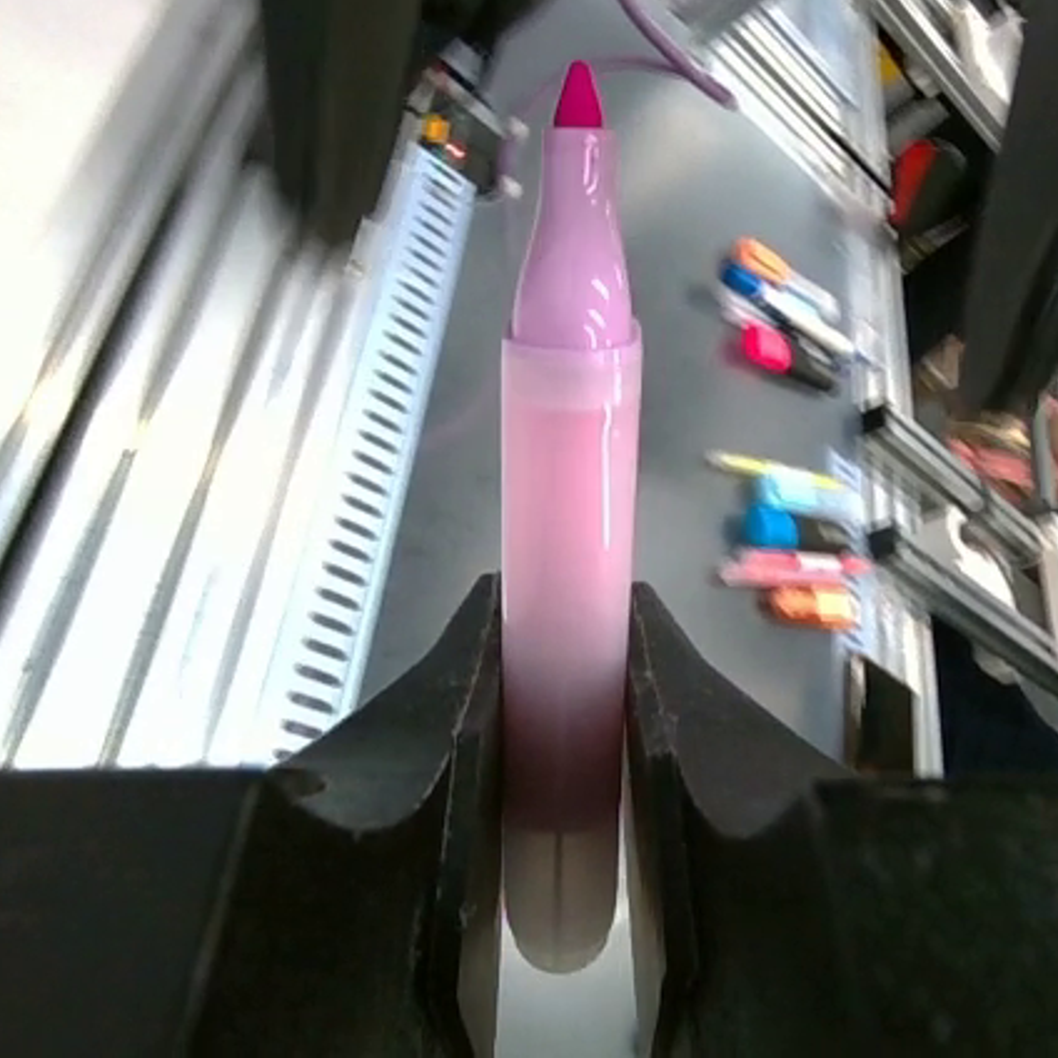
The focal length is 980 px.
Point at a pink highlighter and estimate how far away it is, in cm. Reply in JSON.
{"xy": [572, 348], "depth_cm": 9.4}
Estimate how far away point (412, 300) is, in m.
0.482
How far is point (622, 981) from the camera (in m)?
0.434
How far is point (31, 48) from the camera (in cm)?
38.4
